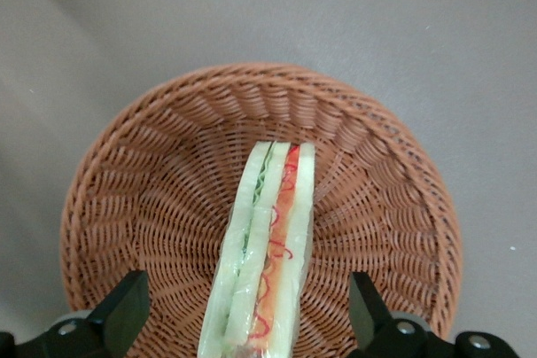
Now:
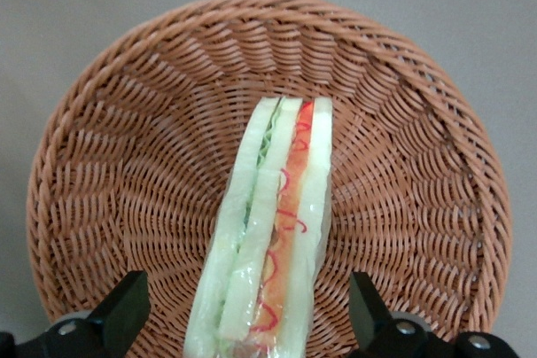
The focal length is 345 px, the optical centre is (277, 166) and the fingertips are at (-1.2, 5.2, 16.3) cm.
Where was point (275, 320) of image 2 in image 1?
[267, 329]
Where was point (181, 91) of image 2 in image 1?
[188, 135]
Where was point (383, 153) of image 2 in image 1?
[359, 186]
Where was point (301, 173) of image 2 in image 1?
[288, 209]
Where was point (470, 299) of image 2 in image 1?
[431, 309]
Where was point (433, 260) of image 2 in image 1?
[403, 276]
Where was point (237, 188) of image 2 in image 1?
[237, 223]
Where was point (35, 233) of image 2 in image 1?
[67, 257]
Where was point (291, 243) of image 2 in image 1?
[280, 268]
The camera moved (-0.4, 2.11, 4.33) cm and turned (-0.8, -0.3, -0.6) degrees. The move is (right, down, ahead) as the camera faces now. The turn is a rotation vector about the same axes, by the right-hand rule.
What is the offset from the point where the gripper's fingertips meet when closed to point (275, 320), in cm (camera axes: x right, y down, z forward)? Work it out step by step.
Match in image 1: (267, 329)
Lens distortion: small
With the camera's turn undone = (267, 329) rotated by (0.8, 0.3, 0.6) degrees = (267, 323)
Parallax in x = 267 - 275 = -8 px, too small to triangulate
Depth by eye ≈ 13.9 cm
Right of the camera = (x - centre x) × depth / focal length = (275 - 277) × 13.9 / 345 = -0.1 cm
Down from the camera = (y - centre y) × depth / focal length = (320 - 166) × 13.9 / 345 = 6.2 cm
From the fingertips = (right, down, depth) - fingertips = (-0.1, 6.2, 13.9) - (-1.2, 5.2, 16.3) = (1.1, 1.0, -2.4) cm
Between the fingers? maybe
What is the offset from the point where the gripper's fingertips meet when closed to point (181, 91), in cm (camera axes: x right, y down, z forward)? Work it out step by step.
Match in image 1: (188, 135)
Lens distortion: small
With the camera's turn undone = (188, 135) rotated by (0.8, 0.3, 0.6) degrees = (190, 129)
Parallax in y = 129 - 91 = 38 px
Pixels from centre = 129 - 166 = -37 px
Depth = (focal length × move down - pixels from centre × move ahead) / parallax = (345 × 2.11 - (-37) × 4.33) / 38 = (727.95 - (-160.21)) / 38 = 888.16 / 38 = 23.4 cm
Right of the camera = (x - centre x) × depth / focal length = (181 - 277) × 23.4 / 345 = -6.5 cm
Down from the camera = (y - centre y) × depth / focal length = (91 - 166) × 23.4 / 345 = -5.1 cm
From the fingertips = (right, down, depth) - fingertips = (-6.5, -5.1, 23.4) - (-1.2, 5.2, 16.3) = (-5.3, -10.3, 7.1) cm
Between the fingers? no
